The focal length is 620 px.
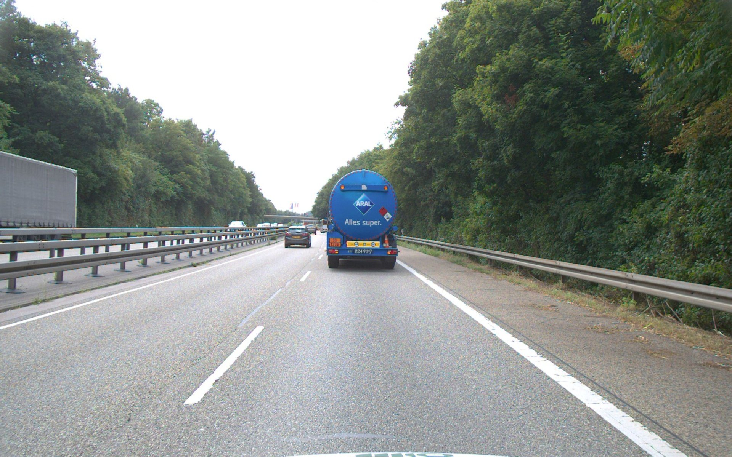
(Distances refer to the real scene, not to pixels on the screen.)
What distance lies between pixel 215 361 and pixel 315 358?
1.12m

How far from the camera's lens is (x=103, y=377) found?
20.3 ft

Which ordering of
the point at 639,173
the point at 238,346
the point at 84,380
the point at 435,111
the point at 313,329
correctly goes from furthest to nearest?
the point at 435,111
the point at 639,173
the point at 313,329
the point at 238,346
the point at 84,380

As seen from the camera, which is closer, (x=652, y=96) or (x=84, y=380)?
(x=84, y=380)

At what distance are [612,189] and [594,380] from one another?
46.5ft

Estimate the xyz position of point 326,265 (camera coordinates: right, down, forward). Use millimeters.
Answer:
(-1787, 1529, 24129)

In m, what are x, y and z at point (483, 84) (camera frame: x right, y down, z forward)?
(3.99, -4.78, 22.00)

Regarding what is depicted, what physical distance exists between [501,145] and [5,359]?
798 inches

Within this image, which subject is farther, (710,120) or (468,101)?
(468,101)

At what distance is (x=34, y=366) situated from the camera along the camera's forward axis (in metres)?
6.55

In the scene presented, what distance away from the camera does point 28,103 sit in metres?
48.4

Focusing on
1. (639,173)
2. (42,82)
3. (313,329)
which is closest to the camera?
(313,329)

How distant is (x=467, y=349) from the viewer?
25.6ft

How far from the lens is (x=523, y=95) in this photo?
20.6m

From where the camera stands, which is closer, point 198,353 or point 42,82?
point 198,353

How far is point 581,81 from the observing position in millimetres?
19565

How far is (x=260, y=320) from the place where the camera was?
394 inches

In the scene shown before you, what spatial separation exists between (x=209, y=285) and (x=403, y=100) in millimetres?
34608

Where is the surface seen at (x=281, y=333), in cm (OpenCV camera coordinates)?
(-132, 150, 893)

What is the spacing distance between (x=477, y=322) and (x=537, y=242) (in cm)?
1608

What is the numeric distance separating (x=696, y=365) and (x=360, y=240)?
14489mm

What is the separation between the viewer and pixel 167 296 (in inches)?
523

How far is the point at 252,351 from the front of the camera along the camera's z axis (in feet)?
24.8
